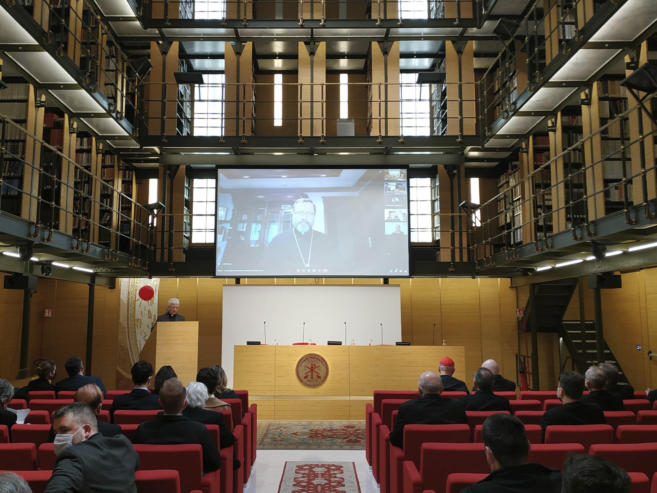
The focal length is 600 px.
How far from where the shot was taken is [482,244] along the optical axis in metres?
11.1

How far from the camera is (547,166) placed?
8.46 metres

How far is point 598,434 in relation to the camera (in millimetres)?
3654

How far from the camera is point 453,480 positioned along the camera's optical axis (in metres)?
2.65

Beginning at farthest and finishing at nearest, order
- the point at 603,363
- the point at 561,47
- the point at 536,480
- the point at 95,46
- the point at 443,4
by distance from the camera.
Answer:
1. the point at 443,4
2. the point at 95,46
3. the point at 561,47
4. the point at 603,363
5. the point at 536,480

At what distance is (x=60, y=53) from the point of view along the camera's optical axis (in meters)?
7.45

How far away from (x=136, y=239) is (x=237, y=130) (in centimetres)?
300

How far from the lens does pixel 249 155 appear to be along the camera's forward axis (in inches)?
447

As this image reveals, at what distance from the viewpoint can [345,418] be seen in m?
9.10

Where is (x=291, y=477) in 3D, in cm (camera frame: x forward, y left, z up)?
(586, 36, -222)

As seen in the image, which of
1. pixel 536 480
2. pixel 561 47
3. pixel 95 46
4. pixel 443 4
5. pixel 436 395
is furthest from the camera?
pixel 443 4

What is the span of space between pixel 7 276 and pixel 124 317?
440 cm

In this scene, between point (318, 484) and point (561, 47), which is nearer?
point (318, 484)

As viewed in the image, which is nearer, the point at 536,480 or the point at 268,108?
the point at 536,480

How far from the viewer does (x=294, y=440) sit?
7.67 m

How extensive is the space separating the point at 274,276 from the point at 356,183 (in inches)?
89.5

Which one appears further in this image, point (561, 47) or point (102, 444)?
point (561, 47)

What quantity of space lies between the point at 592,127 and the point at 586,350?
572 centimetres

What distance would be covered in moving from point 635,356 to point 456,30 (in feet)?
23.5

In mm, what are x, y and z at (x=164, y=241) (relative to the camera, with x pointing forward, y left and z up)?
(12337, 3409, 114)

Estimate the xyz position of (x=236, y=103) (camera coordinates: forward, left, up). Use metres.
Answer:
(11.95, 1.86, 2.88)

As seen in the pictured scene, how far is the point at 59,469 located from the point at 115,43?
9.37 metres

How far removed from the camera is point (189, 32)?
11.7 metres
